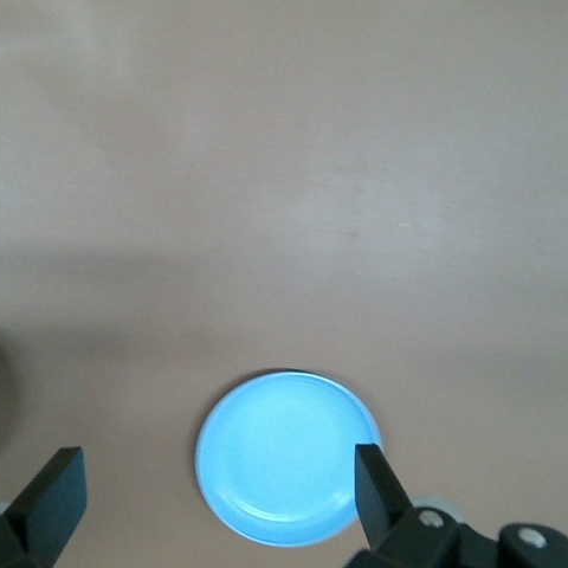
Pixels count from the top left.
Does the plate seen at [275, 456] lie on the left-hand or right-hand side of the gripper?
Right
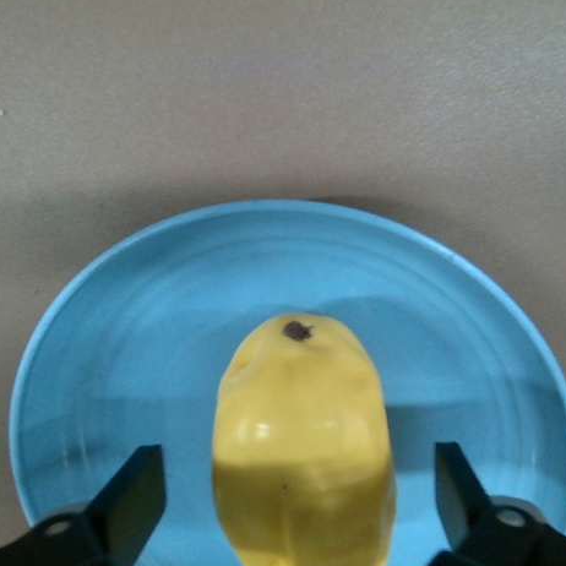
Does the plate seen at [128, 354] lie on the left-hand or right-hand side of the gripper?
Left
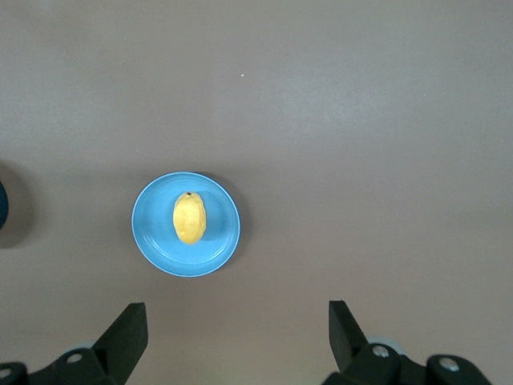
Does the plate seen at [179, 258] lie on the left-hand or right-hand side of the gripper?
Left
